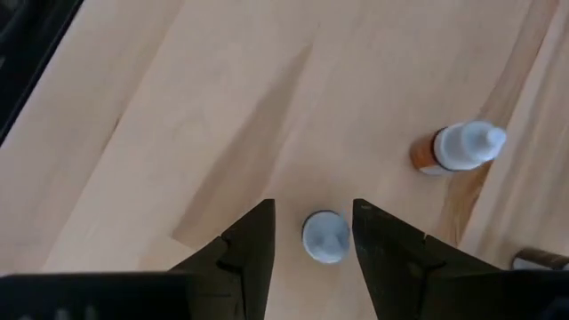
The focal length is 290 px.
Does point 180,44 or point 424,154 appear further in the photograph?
point 180,44

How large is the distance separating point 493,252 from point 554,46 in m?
0.107

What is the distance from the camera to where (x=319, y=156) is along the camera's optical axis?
14.1 centimetres

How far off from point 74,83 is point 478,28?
0.211 metres

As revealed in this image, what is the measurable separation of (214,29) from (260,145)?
0.218ft

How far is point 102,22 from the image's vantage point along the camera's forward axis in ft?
0.500

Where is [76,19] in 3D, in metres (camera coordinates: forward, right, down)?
(0.153, -0.115, -0.076)

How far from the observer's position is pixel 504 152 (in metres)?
0.138

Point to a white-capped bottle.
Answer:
[326,237]

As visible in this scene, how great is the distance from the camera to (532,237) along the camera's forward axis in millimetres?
133

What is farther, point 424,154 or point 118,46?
point 118,46

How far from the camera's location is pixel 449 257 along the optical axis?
62 mm

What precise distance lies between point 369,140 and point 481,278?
4.00 inches

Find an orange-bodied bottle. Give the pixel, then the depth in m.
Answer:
[455, 148], 0.105 m

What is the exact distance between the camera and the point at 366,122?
14.2cm

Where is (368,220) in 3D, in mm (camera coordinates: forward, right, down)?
(86, 24, 18)

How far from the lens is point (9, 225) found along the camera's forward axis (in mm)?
141

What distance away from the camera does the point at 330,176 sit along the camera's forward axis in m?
0.140
